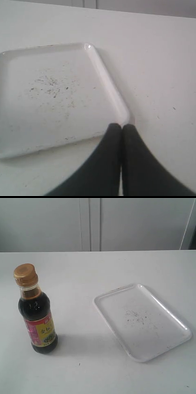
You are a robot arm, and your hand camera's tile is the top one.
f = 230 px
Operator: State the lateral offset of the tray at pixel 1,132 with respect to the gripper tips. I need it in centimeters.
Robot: 16.1 to the left
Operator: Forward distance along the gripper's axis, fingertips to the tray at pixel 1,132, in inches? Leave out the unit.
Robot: 6.8
